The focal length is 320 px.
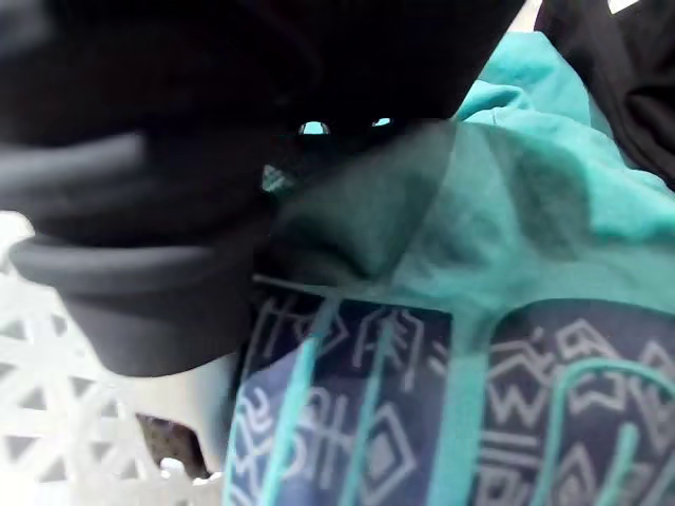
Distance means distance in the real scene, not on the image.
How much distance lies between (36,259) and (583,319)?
3.69 inches

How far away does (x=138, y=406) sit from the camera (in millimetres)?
68

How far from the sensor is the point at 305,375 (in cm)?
6.3

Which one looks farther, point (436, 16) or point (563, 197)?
point (563, 197)

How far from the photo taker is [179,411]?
69mm

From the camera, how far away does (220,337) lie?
0.216ft

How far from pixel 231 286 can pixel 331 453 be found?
38 mm

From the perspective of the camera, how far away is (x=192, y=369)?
0.064 metres

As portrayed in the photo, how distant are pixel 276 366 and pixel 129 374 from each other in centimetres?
2.9

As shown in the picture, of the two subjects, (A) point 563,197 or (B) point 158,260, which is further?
(A) point 563,197

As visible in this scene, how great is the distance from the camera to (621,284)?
6.7 centimetres

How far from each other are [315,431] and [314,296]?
2.8cm

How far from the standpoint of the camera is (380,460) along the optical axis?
0.060m

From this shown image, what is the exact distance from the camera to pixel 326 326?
6.9cm

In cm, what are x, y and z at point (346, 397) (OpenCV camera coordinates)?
(0.3, 2.5, 6.1)

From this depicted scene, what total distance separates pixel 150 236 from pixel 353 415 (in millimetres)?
53

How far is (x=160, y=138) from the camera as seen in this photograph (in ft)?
0.155

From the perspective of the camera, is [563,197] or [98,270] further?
[563,197]

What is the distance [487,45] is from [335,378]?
0.082 meters

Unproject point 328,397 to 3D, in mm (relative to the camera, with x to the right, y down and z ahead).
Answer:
(0, 25, 61)

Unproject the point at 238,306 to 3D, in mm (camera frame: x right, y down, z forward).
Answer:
(-18, 8, 65)
